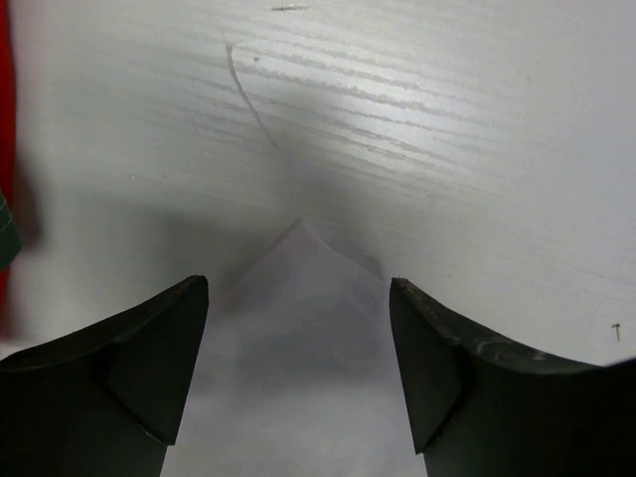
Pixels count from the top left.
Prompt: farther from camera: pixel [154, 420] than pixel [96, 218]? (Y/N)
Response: N.

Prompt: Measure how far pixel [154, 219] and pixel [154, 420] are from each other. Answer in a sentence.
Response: Measured in 3D, the distance from pixel [154, 219] to pixel [154, 420] is 7.9 centimetres.

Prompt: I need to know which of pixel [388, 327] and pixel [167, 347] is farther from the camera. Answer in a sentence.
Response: Between pixel [388, 327] and pixel [167, 347], the object deeper in the scene is pixel [388, 327].

